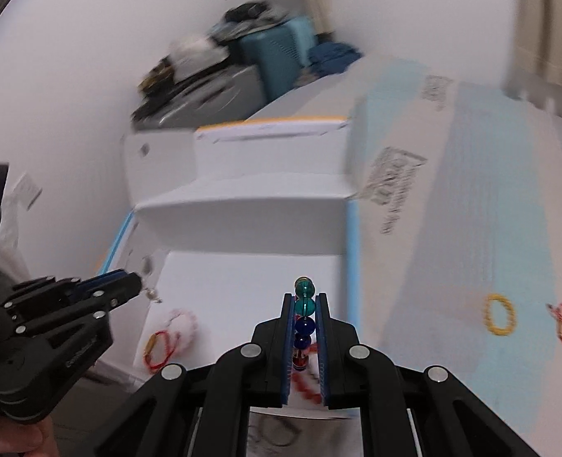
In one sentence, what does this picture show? A black gripper holds a string of coloured beads in front of an open white box beside a bed, with more bead bracelets in the box and on the bed.
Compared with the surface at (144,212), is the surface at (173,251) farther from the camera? Yes.
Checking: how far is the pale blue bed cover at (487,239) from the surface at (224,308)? 44.0 centimeters.
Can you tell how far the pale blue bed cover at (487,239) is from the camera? 32.6 centimeters.
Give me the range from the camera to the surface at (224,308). 35.2 centimeters.
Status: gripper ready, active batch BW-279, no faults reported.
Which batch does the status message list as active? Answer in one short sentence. The active batch is BW-279.
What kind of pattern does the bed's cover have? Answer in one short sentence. It has broad stripes in pale, muted colours.
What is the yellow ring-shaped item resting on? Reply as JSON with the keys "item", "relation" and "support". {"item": "yellow ring-shaped item", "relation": "on", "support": "bed"}
